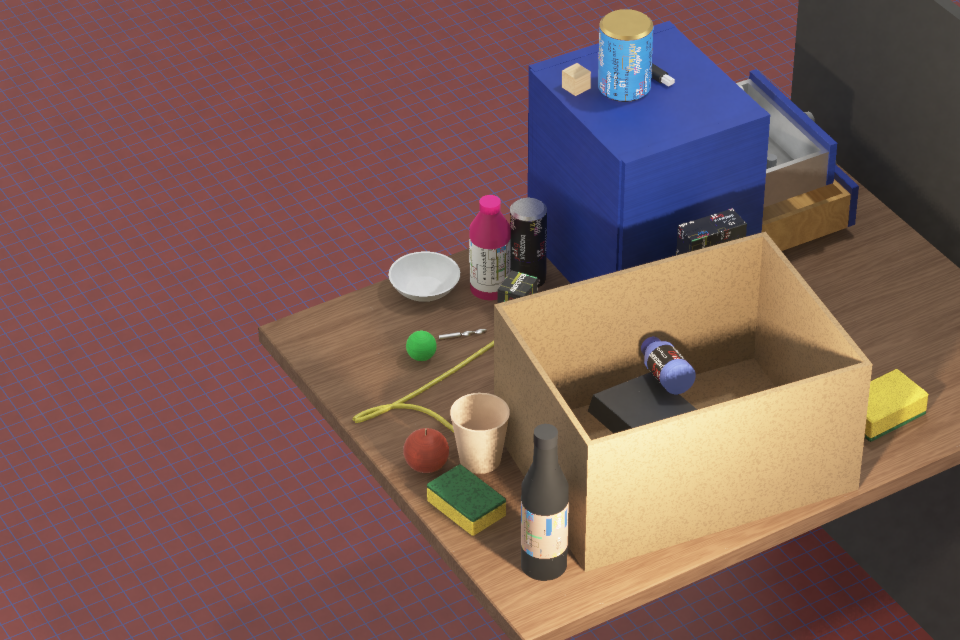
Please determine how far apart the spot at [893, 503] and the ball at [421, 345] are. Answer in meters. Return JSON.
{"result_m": 0.98}
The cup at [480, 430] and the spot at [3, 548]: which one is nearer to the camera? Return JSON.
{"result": "cup at [480, 430]"}
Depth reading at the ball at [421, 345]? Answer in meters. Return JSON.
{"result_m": 3.98}
